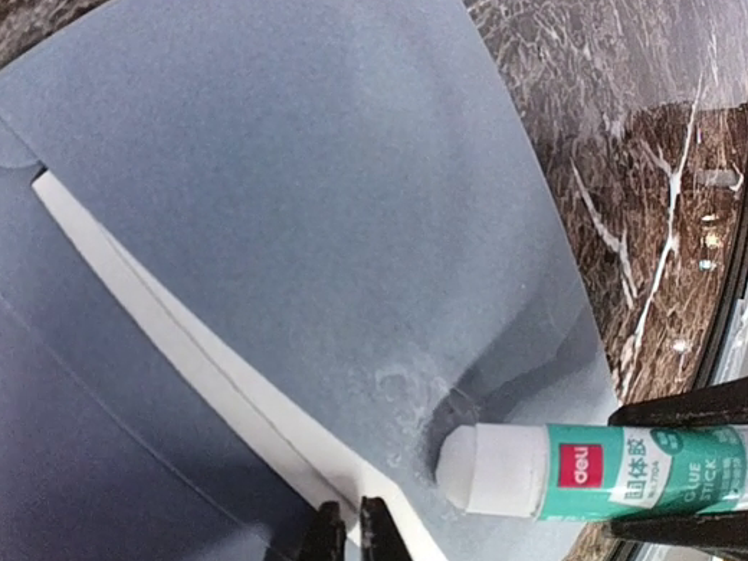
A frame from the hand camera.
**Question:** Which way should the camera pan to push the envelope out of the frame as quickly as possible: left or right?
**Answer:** right

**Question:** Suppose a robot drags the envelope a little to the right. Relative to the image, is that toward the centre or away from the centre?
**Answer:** toward the centre

